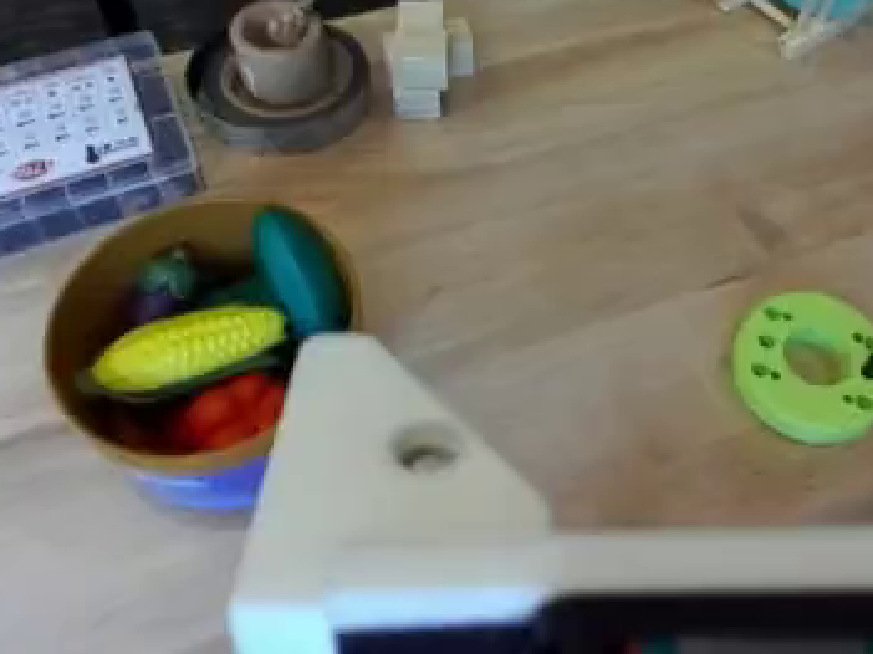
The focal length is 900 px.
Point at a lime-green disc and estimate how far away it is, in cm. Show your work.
Position in the image: (819, 404)
Opposite edges: (754, 310), (870, 426)
Span in the image = sqrt((870 - 754)^2 + (426 - 310)^2) = 164 px
Real span ≈ 8.8 cm
Depth = focal length * real span / span in the image = 900 * 8.8 / 164 = 48.3 cm
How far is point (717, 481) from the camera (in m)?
0.483
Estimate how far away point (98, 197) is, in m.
0.550
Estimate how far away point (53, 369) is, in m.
0.398
